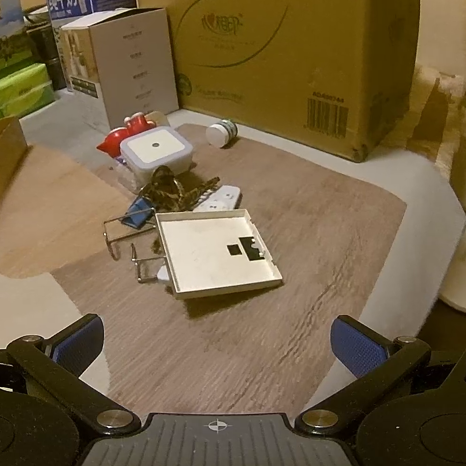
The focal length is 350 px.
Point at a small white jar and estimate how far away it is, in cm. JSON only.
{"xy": [221, 133], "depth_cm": 43.6}
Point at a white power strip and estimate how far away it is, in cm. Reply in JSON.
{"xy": [221, 198], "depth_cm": 35.6}
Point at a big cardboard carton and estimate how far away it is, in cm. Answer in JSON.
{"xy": [279, 36], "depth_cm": 36.6}
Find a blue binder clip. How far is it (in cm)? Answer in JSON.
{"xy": [139, 206], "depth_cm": 35.0}
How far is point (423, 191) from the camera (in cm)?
35.5
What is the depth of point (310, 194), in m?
0.363
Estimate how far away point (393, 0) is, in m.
0.309
